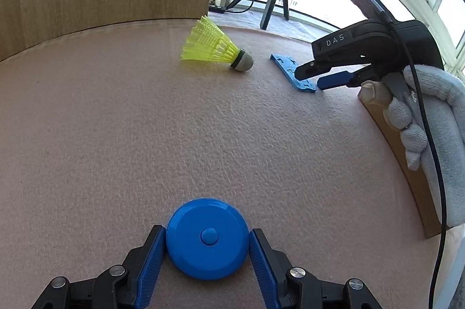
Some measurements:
Does the round blue disc seen at x=207, y=236 exceed the width that fits between gripper fingers opened to 2 cm?
[A] Yes [B] No
Answer: [A]
Direction in the image for moving the round blue disc seen at x=207, y=236 to the yellow shuttlecock seen at x=207, y=44? Pick up or down.
[A] up [B] down
Answer: [A]
quick depth q: does the yellow shuttlecock seen at x=207, y=44 need to go farther from the cam or closer to the cam to get to the round blue disc seen at x=207, y=236?
[A] farther [B] closer
Answer: [B]
